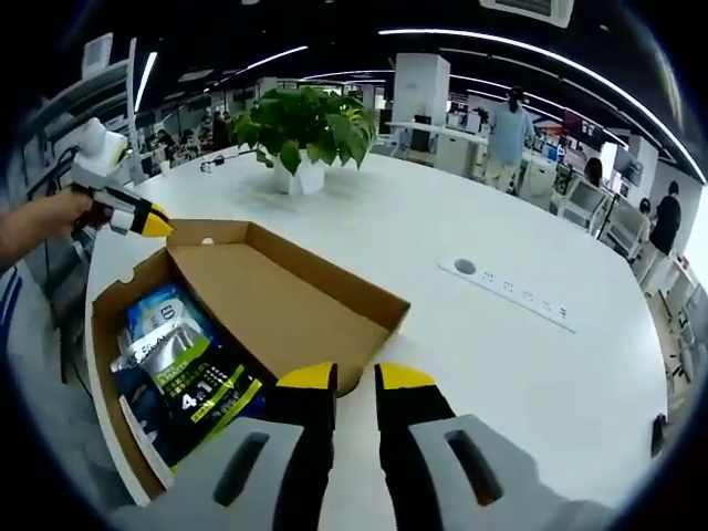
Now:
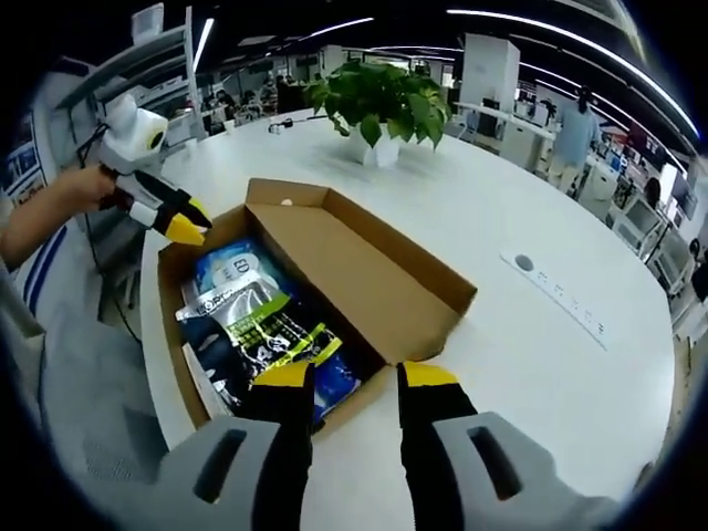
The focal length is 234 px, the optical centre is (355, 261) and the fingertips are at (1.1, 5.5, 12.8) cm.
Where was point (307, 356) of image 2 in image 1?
[228, 401]
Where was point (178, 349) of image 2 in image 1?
[115, 401]
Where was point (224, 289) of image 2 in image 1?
[151, 338]
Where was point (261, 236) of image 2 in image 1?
[183, 280]
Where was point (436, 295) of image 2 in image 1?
[366, 317]
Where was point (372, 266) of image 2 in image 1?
[293, 298]
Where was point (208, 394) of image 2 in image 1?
[146, 445]
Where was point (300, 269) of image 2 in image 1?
[214, 313]
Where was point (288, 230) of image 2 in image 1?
[205, 272]
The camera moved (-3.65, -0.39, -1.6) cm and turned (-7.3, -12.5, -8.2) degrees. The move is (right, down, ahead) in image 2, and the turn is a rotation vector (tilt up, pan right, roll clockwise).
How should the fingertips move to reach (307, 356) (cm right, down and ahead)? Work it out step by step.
Same point in image 1: (228, 401)
Lens distortion: too large to triangulate
Estimated depth ~ 18.4 cm
Right of the camera ~ -4.1 cm
Down from the camera ~ 8.1 cm
From the fingertips = (right, down, depth) - fingertips = (-4.1, 8.1, 18.4) - (1.1, 5.5, 12.8) = (-5.2, 2.6, 5.6) cm
If I closed now, would that point be between the fingertips? no
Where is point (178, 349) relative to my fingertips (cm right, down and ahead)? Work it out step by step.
Same point in image 1: (115, 401)
Lens distortion: too large to triangulate
Estimated depth ~ 16.8 cm
Right of the camera ~ -17.2 cm
Down from the camera ~ 8.6 cm
From the fingertips = (right, down, depth) - fingertips = (-17.2, 8.6, 16.8) - (1.1, 5.5, 12.8) = (-18.3, 3.1, 4.0) cm
If I closed now, would that point be between the fingertips? no
